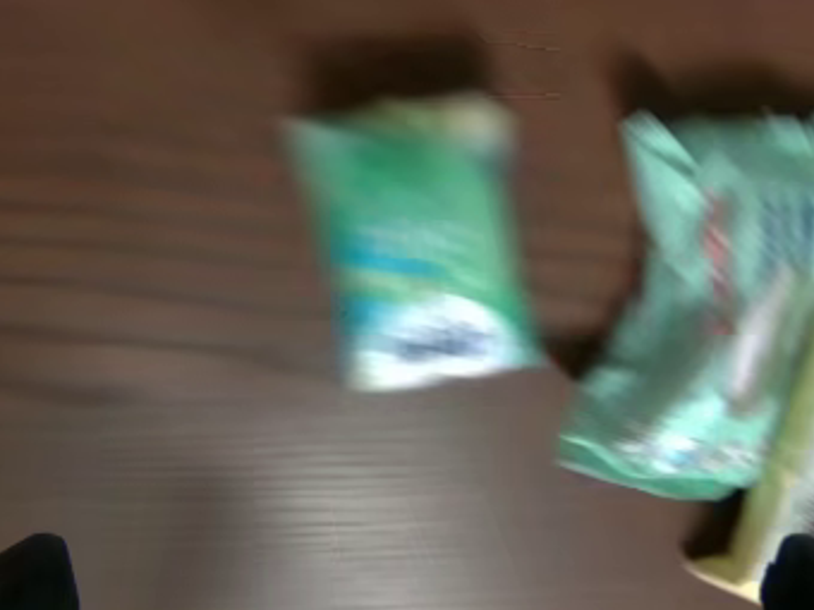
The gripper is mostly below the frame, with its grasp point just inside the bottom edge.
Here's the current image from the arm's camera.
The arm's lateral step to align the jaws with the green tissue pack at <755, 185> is 0.09 metres to the right.
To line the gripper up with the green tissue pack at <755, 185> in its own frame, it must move 0.01 metres up.
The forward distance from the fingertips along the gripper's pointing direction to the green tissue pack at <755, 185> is 0.13 metres.
